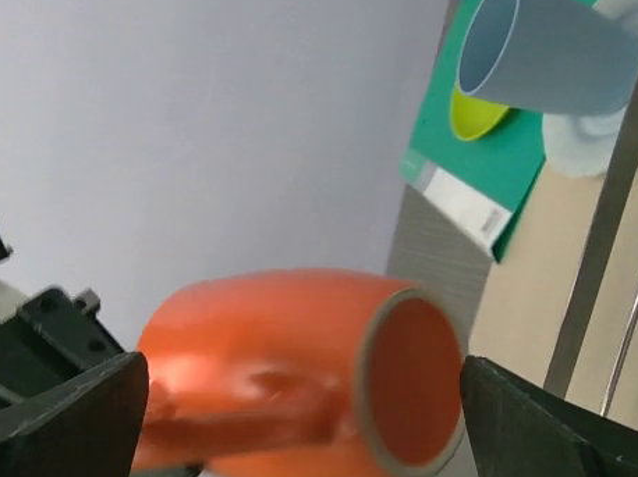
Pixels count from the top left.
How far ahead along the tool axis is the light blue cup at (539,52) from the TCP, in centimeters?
24.8 centimeters

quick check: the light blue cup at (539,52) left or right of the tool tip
Right

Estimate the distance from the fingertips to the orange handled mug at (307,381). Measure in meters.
0.005 meters

